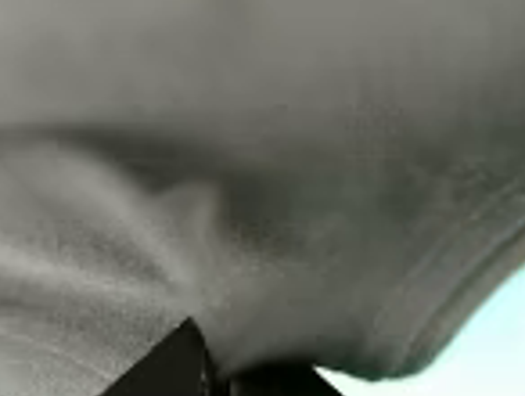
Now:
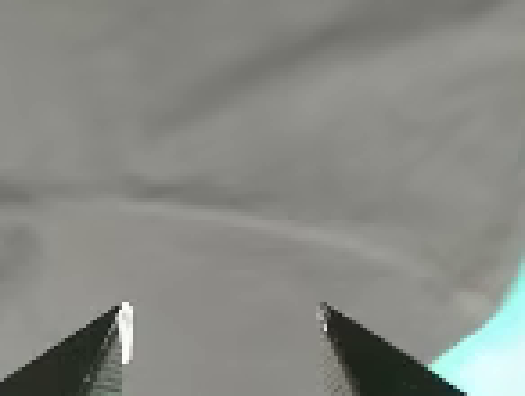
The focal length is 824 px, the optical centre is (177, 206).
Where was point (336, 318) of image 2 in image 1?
on the gripper
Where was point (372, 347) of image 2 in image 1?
on the gripper
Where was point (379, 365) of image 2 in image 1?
on the gripper
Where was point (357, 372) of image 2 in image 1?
on the gripper
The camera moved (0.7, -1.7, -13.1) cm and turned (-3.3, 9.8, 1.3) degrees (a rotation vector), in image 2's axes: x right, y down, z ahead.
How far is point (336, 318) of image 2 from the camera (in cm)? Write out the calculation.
Match in image 1: it moves with the camera, so can't triangulate
Depth ≈ 15.7 cm
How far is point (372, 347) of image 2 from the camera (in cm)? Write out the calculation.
Match in image 1: it moves with the camera, so can't triangulate
Depth ≈ 14.0 cm
